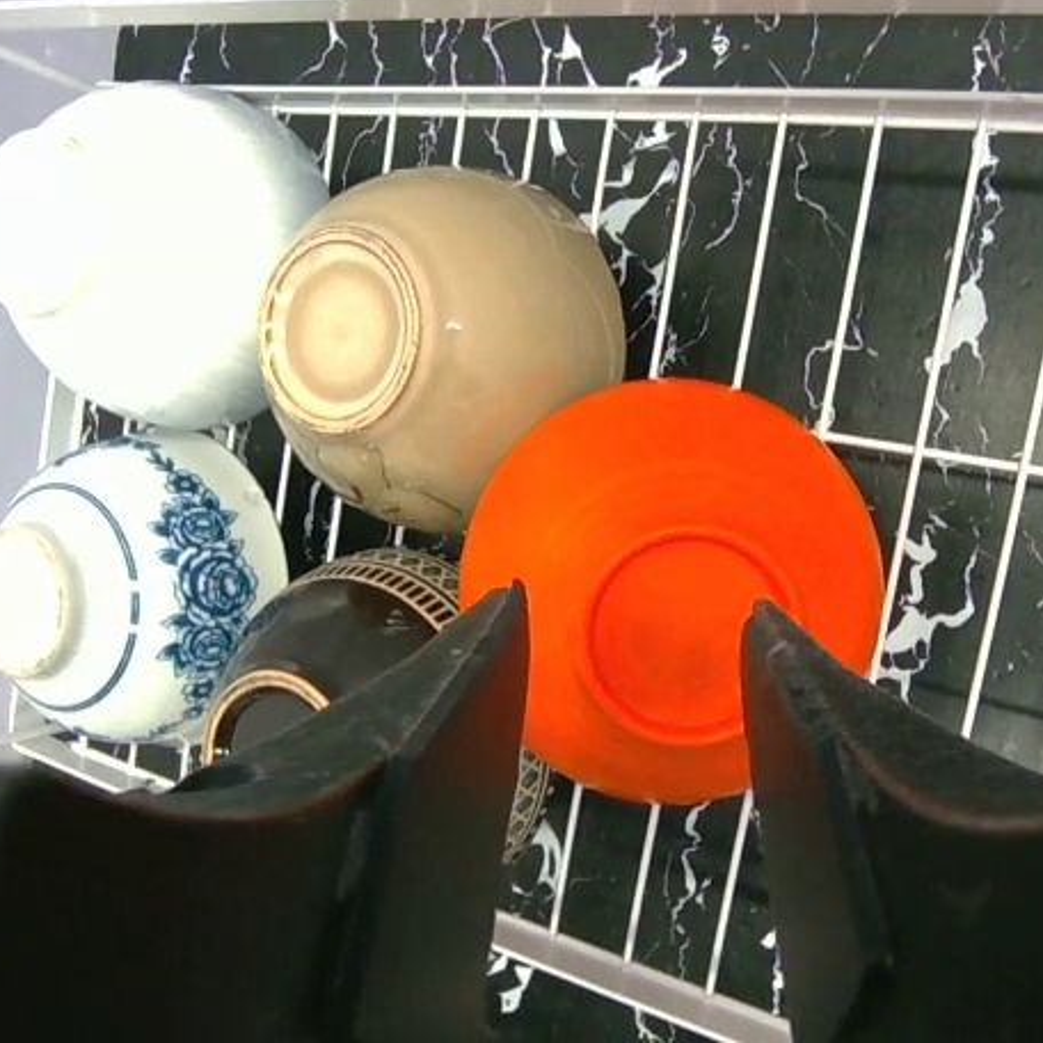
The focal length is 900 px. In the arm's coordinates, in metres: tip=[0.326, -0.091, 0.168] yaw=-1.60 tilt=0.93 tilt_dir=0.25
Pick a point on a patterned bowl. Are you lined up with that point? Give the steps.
Patterned bowl: at (126, 568)
Going straight down, the gripper lands at: (703, 591)
Offset right in the picture ≈ -0.195 m
Offset up in the picture ≈ -0.002 m
Picture right, in the arm's axes = (cos(yaw), sin(yaw)) = (cos(-1.60), sin(-1.60)) = (-0.029, -1.000)
Picture up, in the arm's axes = (-sin(yaw), cos(yaw)) = (1.000, -0.029)
Move = offset right × picture right + offset up × picture up = -0.195 × (-0.029, -1.000) + (-0.002) × (1.000, -0.029) = (0.004, 0.195) m
Goal = tip + move = (0.326, -0.091) + (0.004, 0.195) = (0.330, 0.104) m
Distance to move = √(0.004² + 0.195²) = 0.195 m
Lined up (within 0.02 m)? 0.195 ≥ 0.02, so no
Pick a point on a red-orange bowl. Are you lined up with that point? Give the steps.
Red-orange bowl: at (666, 504)
Going straight down, the gripper lands at: (703, 591)
Offset right in the picture ≈ -0.010 m
Offset up in the picture ≈ 0.018 m
Picture right, in the arm's axes = (cos(yaw), sin(yaw)) = (cos(-1.60), sin(-1.60)) = (-0.029, -1.000)
Picture up, in the arm's axes = (-sin(yaw), cos(yaw)) = (1.000, -0.029)
Move = offset right × picture right + offset up × picture up = -0.010 × (-0.029, -1.000) + 0.018 × (1.000, -0.029) = (0.018, 0.009) m
Goal = tip + move = (0.326, -0.091) + (0.018, 0.009) = (0.344, -0.082) m
Distance to move = √(0.018² + 0.009²) = 0.02012 m
Lined up (within 0.02 m)? 0.02012 ≥ 0.02, so no
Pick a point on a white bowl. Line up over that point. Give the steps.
White bowl: at (138, 218)
Going straight down, the gripper lands at: (703, 591)
Offset right in the picture ≈ -0.177 m
Offset up in the picture ≈ 0.102 m
Picture right, in the arm's axes = (cos(yaw), sin(yaw)) = (cos(-1.60), sin(-1.60)) = (-0.029, -1.000)
Picture up, in the arm's axes = (-sin(yaw), cos(yaw)) = (1.000, -0.029)
Move = offset right × picture right + offset up × picture up = -0.177 × (-0.029, -1.000) + 0.102 × (1.000, -0.029) = (0.107, 0.174) m
Goal = tip + move = (0.326, -0.091) + (0.107, 0.174) = (0.433, 0.083) m
Distance to move = √(0.107² + 0.174²) = 0.204 m
Lined up before the move (within 0.02 m)? 0.204 ≥ 0.02, so no
